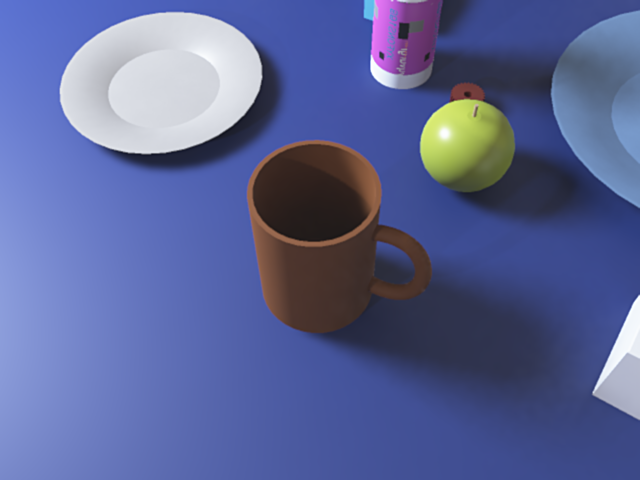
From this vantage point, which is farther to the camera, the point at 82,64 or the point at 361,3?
the point at 361,3

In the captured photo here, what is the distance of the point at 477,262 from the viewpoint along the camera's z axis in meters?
0.484

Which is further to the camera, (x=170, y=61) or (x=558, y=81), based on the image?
(x=170, y=61)

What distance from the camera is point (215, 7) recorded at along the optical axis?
25.22 inches

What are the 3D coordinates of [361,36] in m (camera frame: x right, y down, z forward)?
(0.036, -0.179, 0.616)

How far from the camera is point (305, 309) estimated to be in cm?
43.0

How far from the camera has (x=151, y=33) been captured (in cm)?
60.6

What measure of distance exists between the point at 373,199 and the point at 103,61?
30.6cm

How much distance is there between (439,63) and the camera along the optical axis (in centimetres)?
59.5

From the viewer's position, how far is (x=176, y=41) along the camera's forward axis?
1.983 feet

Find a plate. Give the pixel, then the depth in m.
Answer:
[160,82], 0.581 m

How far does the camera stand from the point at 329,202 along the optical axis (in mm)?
456

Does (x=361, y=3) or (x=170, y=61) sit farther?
(x=361, y=3)

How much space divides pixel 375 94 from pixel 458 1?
143 millimetres

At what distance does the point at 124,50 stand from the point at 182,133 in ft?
0.378

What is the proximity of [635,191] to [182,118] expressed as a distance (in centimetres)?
34.4

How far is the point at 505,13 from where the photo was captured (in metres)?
0.630

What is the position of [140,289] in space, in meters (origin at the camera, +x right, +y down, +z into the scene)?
(-0.122, 0.034, 0.476)
